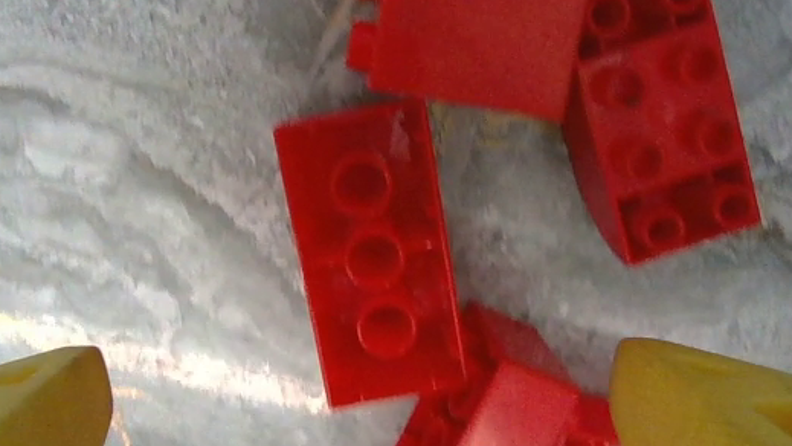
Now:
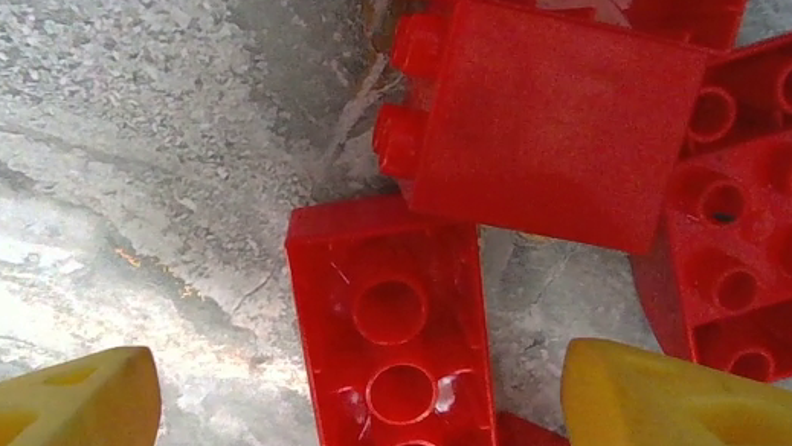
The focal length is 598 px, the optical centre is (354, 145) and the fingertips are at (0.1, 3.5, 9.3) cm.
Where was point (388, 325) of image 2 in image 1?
[361, 201]
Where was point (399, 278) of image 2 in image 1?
[368, 161]
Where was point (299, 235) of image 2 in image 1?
[283, 124]
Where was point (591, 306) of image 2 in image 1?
[540, 202]
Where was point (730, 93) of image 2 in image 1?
out of view
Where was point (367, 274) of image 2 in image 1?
[341, 157]
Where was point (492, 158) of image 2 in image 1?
[432, 46]
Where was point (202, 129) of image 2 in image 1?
[206, 57]
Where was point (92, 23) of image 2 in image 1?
out of view
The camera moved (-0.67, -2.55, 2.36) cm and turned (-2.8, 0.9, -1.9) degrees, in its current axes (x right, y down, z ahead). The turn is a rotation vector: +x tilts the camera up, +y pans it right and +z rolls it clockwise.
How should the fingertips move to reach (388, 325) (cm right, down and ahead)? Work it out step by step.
Match in image 1: (361, 201)
Lens distortion: small
Corrected for the turn = (361, 201) rotated by (2.8, -0.9, 1.9) degrees = (350, 172)
Parallax in y = 172 - 325 = -153 px
Pixels from centre = 172 - 145 = 27 px
Depth = (focal length * move down - pixels from centre * move ahead) / parallax = (598 * (-2.55) - 27 * 2.36) / (-153) = (-1524.9 - 63.72) / (-153) = -1588.62 / (-153) = 10.4 cm
Right of the camera = (x - centre x) * depth / focal length = (388 - 354) * 10.4 / 598 = 0.6 cm
Down from the camera = (y - centre y) * depth / focal length = (325 - 145) * 10.4 / 598 = 3.1 cm
Offset = (right, down, depth) - fingertips = (0.6, 3.1, 10.4) - (0.1, 3.5, 9.3) = (0.5, -0.4, 1.1) cm
If I closed now, would that point be between the fingertips? maybe
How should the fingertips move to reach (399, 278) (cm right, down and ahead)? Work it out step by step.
Match in image 1: (368, 161)
Lens distortion: small
Corrected for the turn = (368, 161) rotated by (2.8, -0.9, 1.9) degrees = (359, 132)
Parallax in y = 132 - 278 = -146 px
Pixels from centre = 132 - 145 = -13 px
Depth = (focal length * move down - pixels from centre * move ahead) / parallax = (598 * (-2.55) - (-13) * 2.36) / (-146) = (-1524.9 - (-30.68)) / (-146) = -1494.22 / (-146) = 10.2 cm
Right of the camera = (x - centre x) * depth / focal length = (399 - 354) * 10.2 / 598 = 0.8 cm
Down from the camera = (y - centre y) * depth / focal length = (278 - 145) * 10.2 / 598 = 2.3 cm
Offset = (right, down, depth) - fingertips = (0.8, 2.3, 10.2) - (0.1, 3.5, 9.3) = (0.7, -1.2, 0.9) cm
If I closed now, would that point be between the fingertips? maybe
